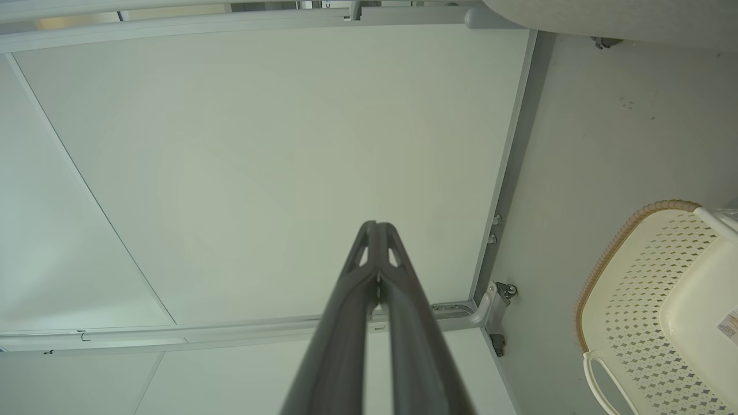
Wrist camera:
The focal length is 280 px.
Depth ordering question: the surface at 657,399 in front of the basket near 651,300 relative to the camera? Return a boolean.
True
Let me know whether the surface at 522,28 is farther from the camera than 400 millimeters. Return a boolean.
True
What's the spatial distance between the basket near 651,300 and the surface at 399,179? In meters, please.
Around 0.575 meters.
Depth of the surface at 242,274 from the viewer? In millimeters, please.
964 millimeters.
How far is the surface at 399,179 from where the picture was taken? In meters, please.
Maybe 0.817 meters.
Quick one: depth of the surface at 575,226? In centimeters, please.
Close to 64.3 centimeters.
